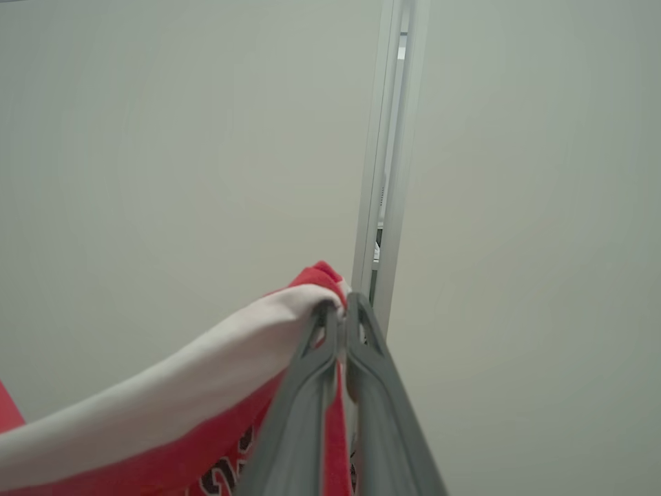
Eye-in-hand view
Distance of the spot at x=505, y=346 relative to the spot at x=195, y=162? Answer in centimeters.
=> Roughly 52.4cm in a straight line.
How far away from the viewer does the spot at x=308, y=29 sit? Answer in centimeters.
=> The depth is 47.0cm.
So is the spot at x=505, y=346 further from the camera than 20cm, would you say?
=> Yes
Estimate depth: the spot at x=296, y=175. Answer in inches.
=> 18.9in.
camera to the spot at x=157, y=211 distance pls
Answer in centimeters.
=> I'd say 52.3cm.
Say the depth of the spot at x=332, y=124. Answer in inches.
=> Roughly 18.5in.
